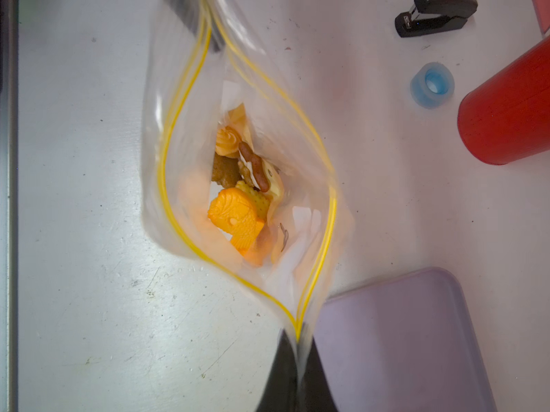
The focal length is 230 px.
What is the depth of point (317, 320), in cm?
25.5
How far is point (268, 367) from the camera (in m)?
0.24
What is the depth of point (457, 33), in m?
0.34
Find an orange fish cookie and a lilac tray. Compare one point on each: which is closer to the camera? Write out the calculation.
Orange fish cookie: pixel (233, 210), depth ≈ 18.8 cm
Lilac tray: pixel (396, 342), depth ≈ 26.7 cm
Compare the depths: 18.8 < 26.7
Answer: orange fish cookie
